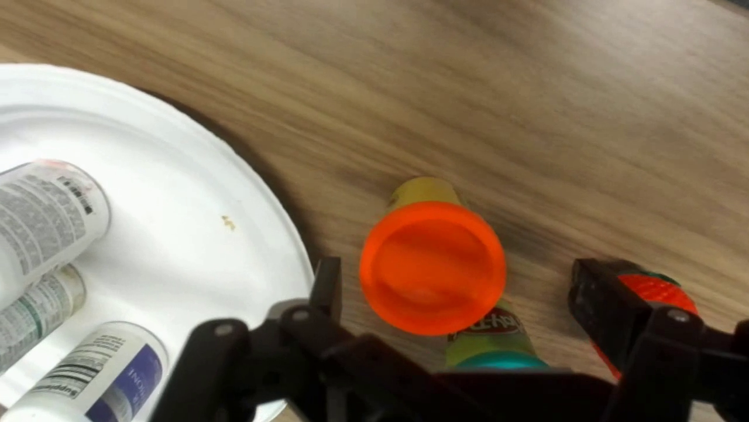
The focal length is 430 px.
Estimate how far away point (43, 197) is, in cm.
17.7
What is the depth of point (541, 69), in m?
0.17
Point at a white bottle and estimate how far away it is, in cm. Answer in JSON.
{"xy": [53, 200], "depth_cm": 18.1}
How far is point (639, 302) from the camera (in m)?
0.12
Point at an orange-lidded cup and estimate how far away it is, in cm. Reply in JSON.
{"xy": [433, 270], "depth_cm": 15.4}
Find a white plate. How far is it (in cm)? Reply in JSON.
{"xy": [199, 258], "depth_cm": 21.8}
